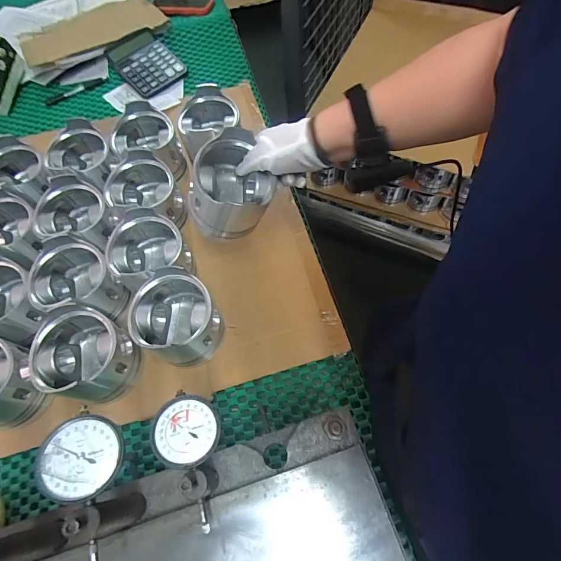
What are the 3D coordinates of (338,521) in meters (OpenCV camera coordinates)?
(0.049, 0.204, 0.300)

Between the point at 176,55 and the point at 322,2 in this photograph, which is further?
the point at 322,2

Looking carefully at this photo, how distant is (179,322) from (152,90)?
0.565 m

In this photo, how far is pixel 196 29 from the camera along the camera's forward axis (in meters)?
0.872

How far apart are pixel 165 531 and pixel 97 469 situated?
0.320 feet

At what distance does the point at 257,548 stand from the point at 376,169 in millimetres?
406

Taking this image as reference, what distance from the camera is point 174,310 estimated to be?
0.502 m

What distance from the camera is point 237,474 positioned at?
325 mm

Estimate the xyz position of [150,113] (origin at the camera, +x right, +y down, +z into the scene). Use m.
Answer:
(-0.217, -0.279, 0.593)

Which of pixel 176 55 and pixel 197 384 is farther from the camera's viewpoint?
pixel 176 55

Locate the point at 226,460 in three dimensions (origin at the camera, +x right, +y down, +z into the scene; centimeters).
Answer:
(-5.0, 16.7, 32.9)

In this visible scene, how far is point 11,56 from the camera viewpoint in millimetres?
768

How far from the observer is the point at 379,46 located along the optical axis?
132.3 cm

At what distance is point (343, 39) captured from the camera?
128.1 centimetres

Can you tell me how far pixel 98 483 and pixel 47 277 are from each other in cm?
34.3

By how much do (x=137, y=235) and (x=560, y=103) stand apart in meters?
0.499

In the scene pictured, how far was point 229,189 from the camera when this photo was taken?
1.630 feet

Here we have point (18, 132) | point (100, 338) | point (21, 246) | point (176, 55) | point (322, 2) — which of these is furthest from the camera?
point (322, 2)

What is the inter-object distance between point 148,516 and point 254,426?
0.181m

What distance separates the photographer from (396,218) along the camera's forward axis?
122.7cm

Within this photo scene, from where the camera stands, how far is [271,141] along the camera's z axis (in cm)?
42.0

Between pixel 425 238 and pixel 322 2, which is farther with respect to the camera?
pixel 425 238

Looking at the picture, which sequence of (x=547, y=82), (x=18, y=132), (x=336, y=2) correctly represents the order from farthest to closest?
(x=336, y=2) → (x=18, y=132) → (x=547, y=82)
